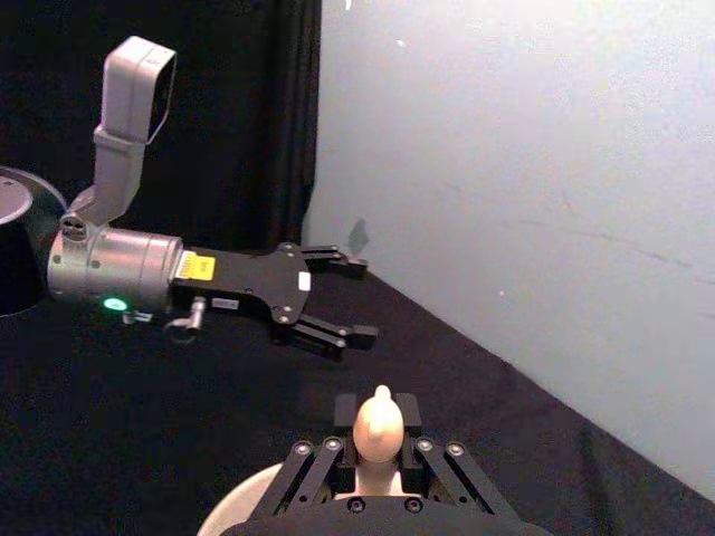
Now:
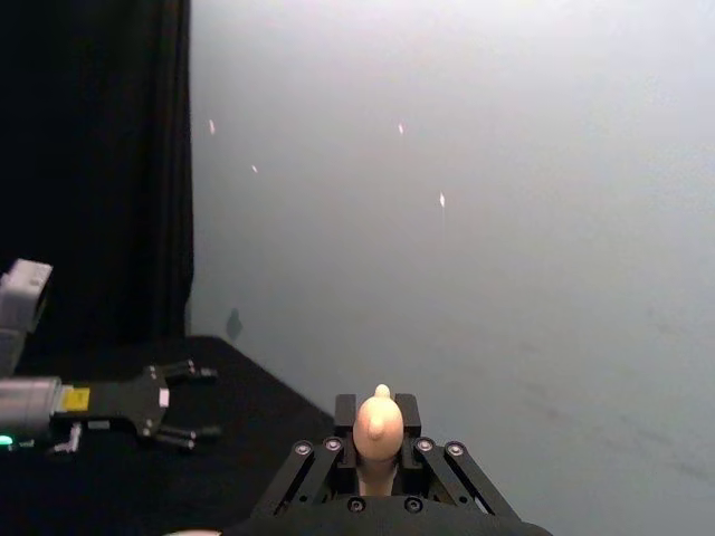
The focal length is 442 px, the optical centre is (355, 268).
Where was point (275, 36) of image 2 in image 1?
out of view
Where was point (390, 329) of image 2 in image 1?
[591, 235]
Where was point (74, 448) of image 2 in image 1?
[195, 325]
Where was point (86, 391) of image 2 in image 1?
[211, 261]
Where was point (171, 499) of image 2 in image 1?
[301, 413]
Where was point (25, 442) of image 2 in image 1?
[141, 315]
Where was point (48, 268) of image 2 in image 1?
[170, 51]
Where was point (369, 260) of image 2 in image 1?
[566, 140]
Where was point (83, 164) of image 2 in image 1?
[206, 48]
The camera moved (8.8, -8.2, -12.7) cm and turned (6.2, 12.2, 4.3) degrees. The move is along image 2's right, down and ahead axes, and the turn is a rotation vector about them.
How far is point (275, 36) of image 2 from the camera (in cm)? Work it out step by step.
Same point in image 1: out of view, so can't triangulate
Estimated depth: about 75.0 cm
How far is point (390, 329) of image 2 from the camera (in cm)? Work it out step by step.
Same point in image 1: (591, 235)
Lens distortion: small
Corrected for the turn = (591, 235) rotated by (-6.2, -12.2, -4.3) degrees = (479, 271)
Parallax in x = 479 - 390 = 89 px
Pixels from centre = 479 - 355 = 124 px
Depth = (focal length * move right - pixels from centre * move ahead) / parallax = (442 * 8.8 - 124 * (-12.7)) / 89 = (3889.6 - (-1574.8)) / 89 = 5464.4 / 89 = 61.4 cm
